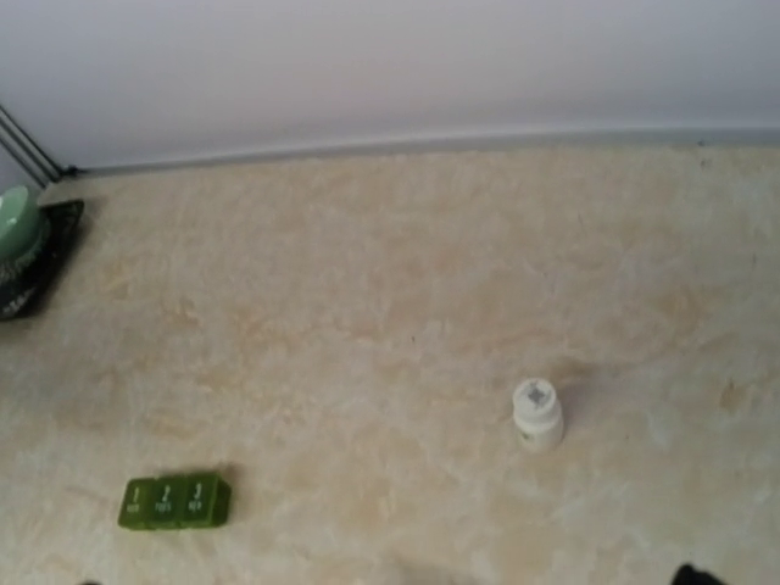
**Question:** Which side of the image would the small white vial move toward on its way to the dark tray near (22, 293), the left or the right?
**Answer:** left

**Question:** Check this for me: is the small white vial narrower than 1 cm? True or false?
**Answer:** false

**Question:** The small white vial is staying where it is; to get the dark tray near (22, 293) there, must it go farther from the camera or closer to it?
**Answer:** closer

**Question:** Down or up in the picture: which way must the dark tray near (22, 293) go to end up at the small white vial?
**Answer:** down

